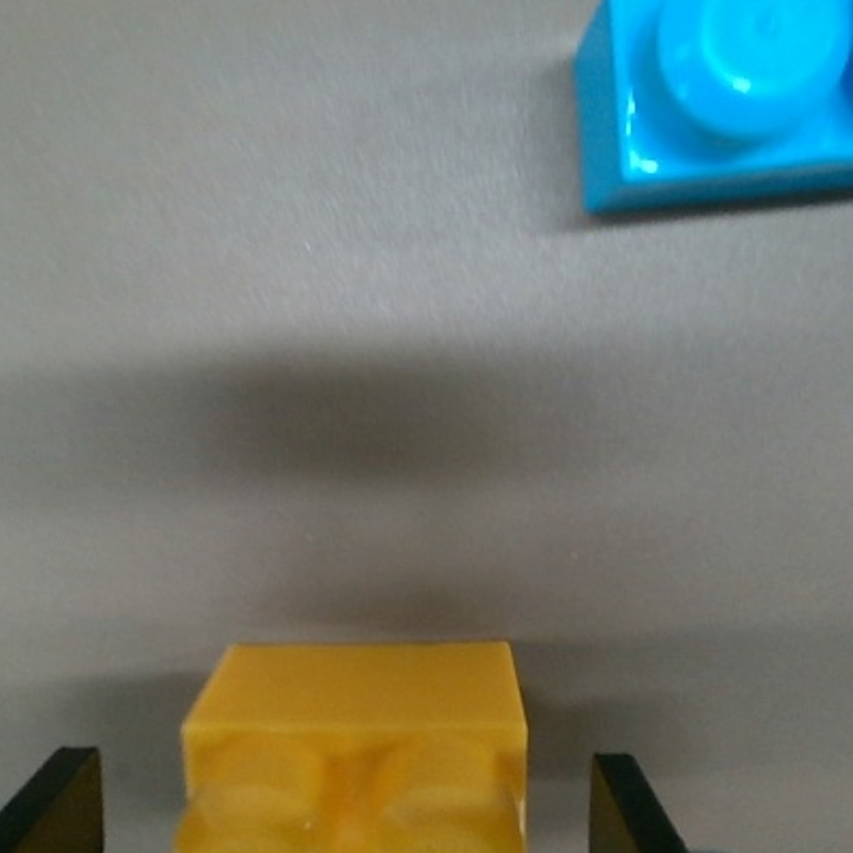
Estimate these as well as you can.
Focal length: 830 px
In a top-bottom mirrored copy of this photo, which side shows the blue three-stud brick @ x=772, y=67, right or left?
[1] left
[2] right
2
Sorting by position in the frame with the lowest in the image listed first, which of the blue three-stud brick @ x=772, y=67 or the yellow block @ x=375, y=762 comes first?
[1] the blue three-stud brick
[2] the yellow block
2
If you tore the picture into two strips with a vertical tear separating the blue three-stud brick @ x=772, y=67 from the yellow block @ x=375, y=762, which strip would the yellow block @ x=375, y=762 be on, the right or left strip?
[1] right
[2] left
2
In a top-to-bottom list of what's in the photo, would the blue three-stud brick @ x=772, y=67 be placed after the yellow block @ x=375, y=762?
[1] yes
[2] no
2
